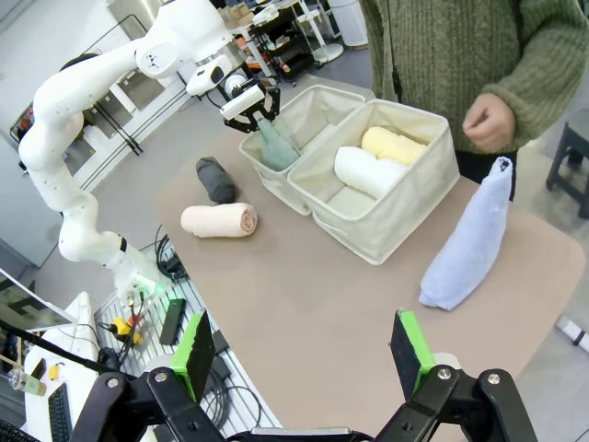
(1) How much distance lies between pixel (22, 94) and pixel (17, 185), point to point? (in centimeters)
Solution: roughly 115.2 centimeters
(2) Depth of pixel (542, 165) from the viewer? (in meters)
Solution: The camera is 1.509 meters from pixel (542, 165).
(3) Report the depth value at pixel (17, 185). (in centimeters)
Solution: 315.4 centimeters from the camera.
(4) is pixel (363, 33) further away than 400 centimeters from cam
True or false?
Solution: false
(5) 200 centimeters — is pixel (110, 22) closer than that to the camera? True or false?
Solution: false
